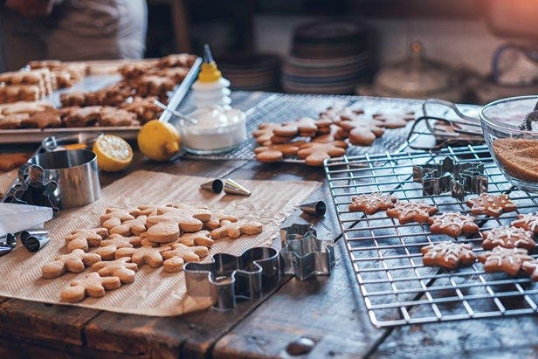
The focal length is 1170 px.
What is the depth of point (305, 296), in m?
1.08
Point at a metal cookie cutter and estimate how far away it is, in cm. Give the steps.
Location: (233, 277)
Edge pixels: (186, 286), (279, 267)
Span in the image = sqrt((279 - 186)**2 + (286 - 267)**2) = 95 px
Real span ~ 8.8 cm
Depth = focal length * real span / span in the image = 1170 * 8.8 / 95 = 108.4 cm
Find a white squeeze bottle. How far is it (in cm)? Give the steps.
Location: (210, 85)
Edge pixels: (205, 44), (213, 105)
Span in the image = sqrt((213 - 205)**2 + (105 - 44)**2) = 62 px
Real span ~ 8.3 cm
Depth = focal length * real span / span in the image = 1170 * 8.3 / 62 = 156.6 cm
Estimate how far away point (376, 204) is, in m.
1.23
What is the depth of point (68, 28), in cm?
208.1
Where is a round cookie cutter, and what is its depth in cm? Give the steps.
Location: (72, 175)
Edge pixels: (44, 152), (99, 197)
Span in the image = sqrt((99 - 44)**2 + (197 - 152)**2) = 71 px
Real span ~ 8.0 cm
Depth = focal length * real span / span in the image = 1170 * 8.0 / 71 = 131.8 cm
